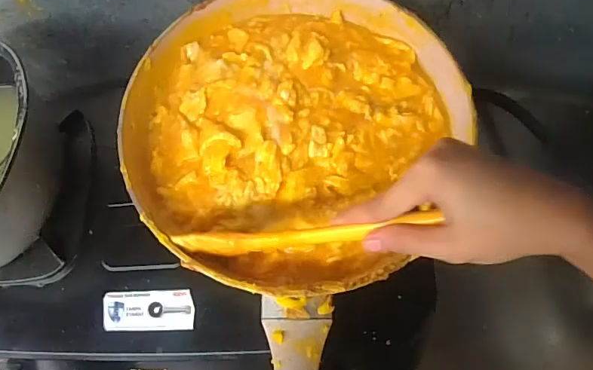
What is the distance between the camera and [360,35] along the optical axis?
457 mm

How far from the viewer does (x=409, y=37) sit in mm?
434

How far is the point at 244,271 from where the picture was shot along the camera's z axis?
0.36 meters

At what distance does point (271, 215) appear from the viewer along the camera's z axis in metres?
0.38

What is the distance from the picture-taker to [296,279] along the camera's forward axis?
1.189ft

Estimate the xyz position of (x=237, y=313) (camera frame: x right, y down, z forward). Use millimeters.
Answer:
(-56, 122, 428)

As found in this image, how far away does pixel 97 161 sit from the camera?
0.49m

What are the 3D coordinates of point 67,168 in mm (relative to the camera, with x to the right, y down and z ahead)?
(-257, -25, 481)

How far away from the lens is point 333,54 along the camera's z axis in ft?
1.43

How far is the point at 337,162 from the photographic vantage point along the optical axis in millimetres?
393

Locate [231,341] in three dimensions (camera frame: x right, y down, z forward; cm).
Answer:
(-6.2, 14.8, 42.2)

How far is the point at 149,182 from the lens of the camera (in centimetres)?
38.1
